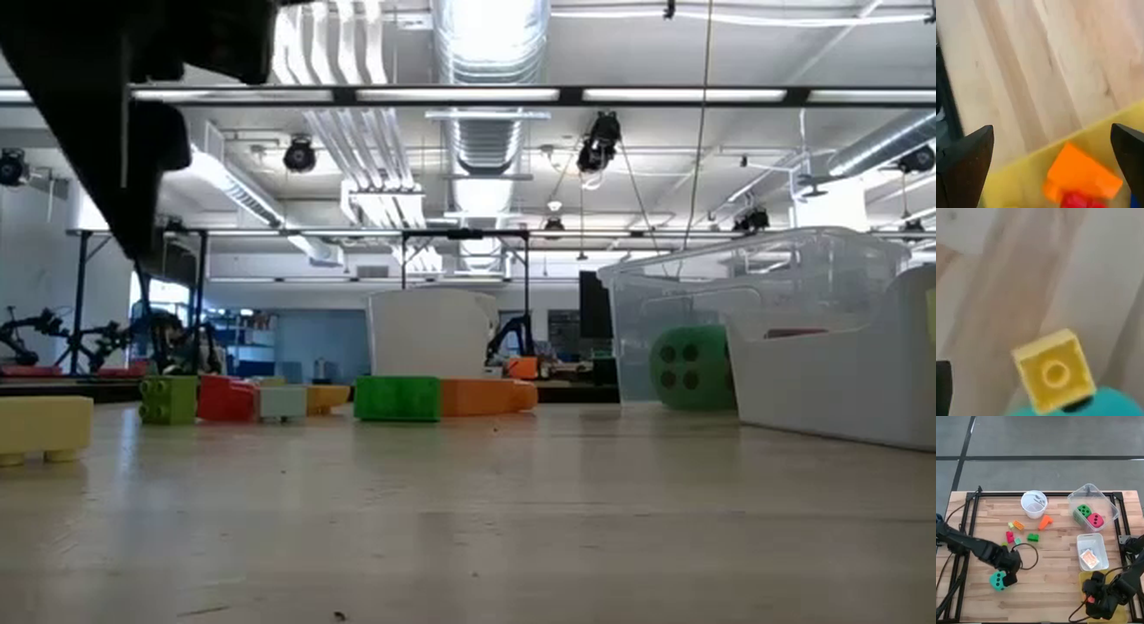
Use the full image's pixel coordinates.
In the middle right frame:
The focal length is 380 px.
Q1. What distance is the small yellow block at (1053, 372) from the camera at?
A: 57.4 centimetres
B: 32.6 centimetres
C: 101.2 centimetres
D: 18.5 centimetres
A1. D: 18.5 centimetres

Q2. Estimate depth: the point at (975, 344).
A: 19.9 centimetres
B: 36.0 centimetres
A2. A: 19.9 centimetres

Q3. what is distance of the point at (970, 327) to the camera
A: 19.8 centimetres
B: 31.8 centimetres
C: 82.1 centimetres
D: 51.1 centimetres
A3. A: 19.8 centimetres

Q4. Give an estimate of the distance between the point at (975, 344) and the small yellow block at (1053, 372).
A: 4.5 centimetres
B: 7.8 centimetres
C: 24.0 centimetres
D: 13.7 centimetres
A4. A: 4.5 centimetres

